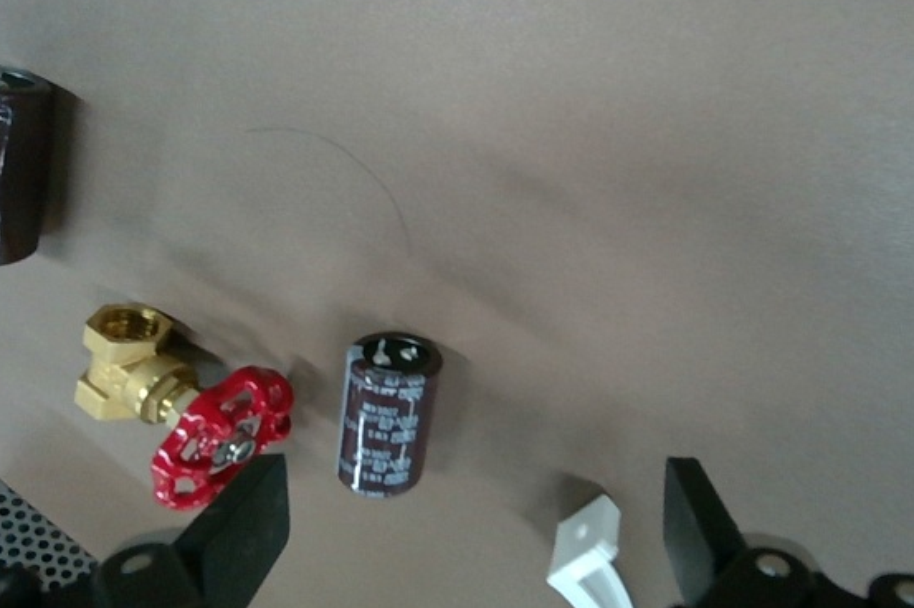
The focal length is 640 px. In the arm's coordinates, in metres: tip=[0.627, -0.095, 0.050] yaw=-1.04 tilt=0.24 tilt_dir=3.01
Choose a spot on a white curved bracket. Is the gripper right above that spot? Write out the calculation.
White curved bracket: pixel (589, 562)
Going straight down, the gripper lands at: (510, 387)
Gap right in the image ≈ 0.029 m
Gap up in the image ≈ -0.048 m
Image right, in the arm's axes = (cos(yaw), sin(yaw)) = (cos(-1.04), sin(-1.04)) = (0.506, -0.862)
Image up, in the arm's axes = (-sin(yaw), cos(yaw)) = (0.862, 0.506)
Move = gap right × image right + gap up × image up = 0.029 × (0.506, -0.862) + (-0.048) × (0.862, 0.506) = (-0.027, -0.049) m
New position = tip + move = (0.627, -0.095) + (-0.027, -0.049) = (0.600, -0.144) m
Distance to move = √((-0.027)² + (-0.049)²) = 0.056 m
Lined up (within 0.02 m)? 0.056 ≥ 0.02, so no
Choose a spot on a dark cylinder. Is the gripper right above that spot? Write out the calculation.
Dark cylinder: pixel (12, 166)
Going straight down, the gripper lands at: (510, 387)
Gap right in the image ≈ -0.159 m
Gap up in the image ≈ 0.077 m
Image right, in the arm's axes = (cos(yaw), sin(yaw)) = (cos(-1.04), sin(-1.04)) = (0.506, -0.862)
Image up, in the arm's axes = (-sin(yaw), cos(yaw)) = (0.862, 0.506)
Move = gap right × image right + gap up × image up = -0.159 × (0.506, -0.862) + 0.077 × (0.862, 0.506) = (-0.014, 0.176) m
New position = tip + move = (0.627, -0.095) + (-0.014, 0.176) = (0.613, 0.081) m
Distance to move = √((-0.014)² + 0.176²) = 0.177 m
Lined up (within 0.02 m)? 0.177 ≥ 0.02, so no
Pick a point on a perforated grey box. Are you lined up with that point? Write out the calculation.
Perforated grey box: pixel (23, 527)
Going straight down, the gripper lands at: (510, 387)
Gap right in the image ≈ -0.211 m
Gap up in the image ≈ -0.080 m
Image right, in the arm's axes = (cos(yaw), sin(yaw)) = (cos(-1.04), sin(-1.04)) = (0.506, -0.862)
Image up, in the arm's axes = (-sin(yaw), cos(yaw)) = (0.862, 0.506)
Move = gap right × image right + gap up × image up = -0.211 × (0.506, -0.862) + (-0.080) × (0.862, 0.506) = (-0.176, 0.141) m
New position = tip + move = (0.627, -0.095) + (-0.176, 0.141) = (0.451, 0.046) m
Distance to move = √((-0.176)² + 0.141²) = 0.226 m
Lined up (within 0.02 m)? 0.226 ≥ 0.02, so no
